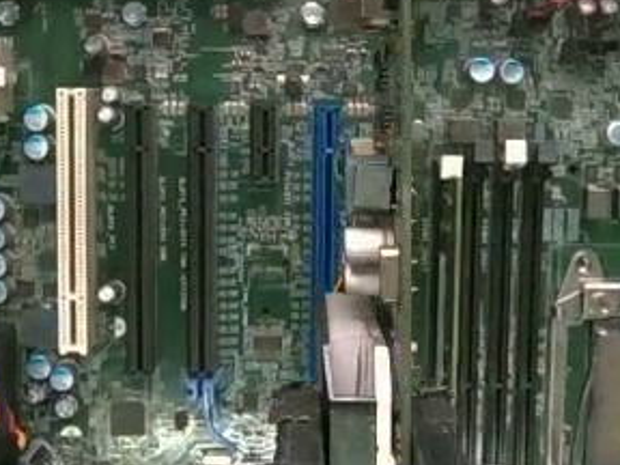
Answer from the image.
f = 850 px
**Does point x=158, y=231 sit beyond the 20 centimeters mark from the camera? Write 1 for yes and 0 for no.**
1

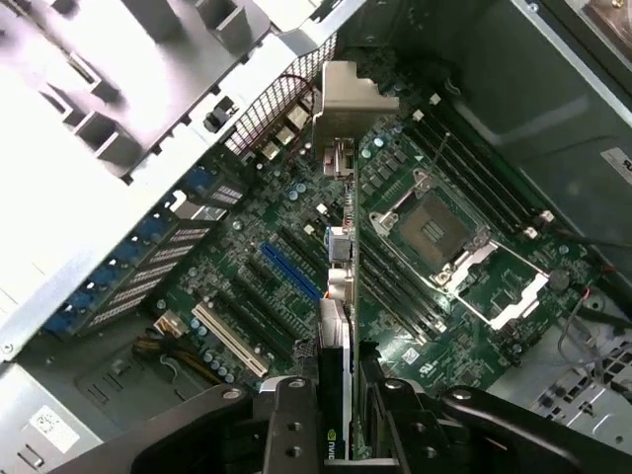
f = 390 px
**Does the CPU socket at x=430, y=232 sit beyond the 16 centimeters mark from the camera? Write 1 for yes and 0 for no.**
1

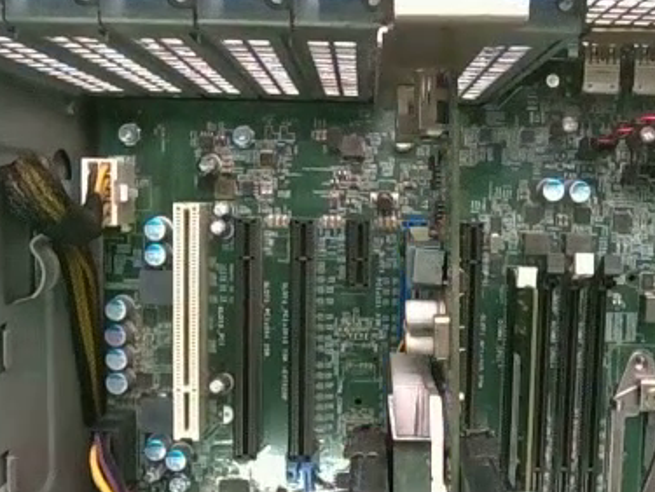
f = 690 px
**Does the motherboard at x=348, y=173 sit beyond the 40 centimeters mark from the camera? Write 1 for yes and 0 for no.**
0

